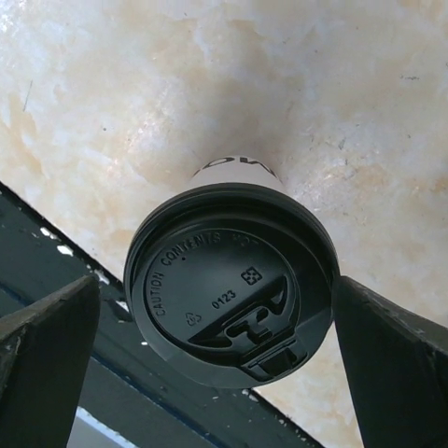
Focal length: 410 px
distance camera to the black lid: 14.5 centimetres
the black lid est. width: 7.6 centimetres
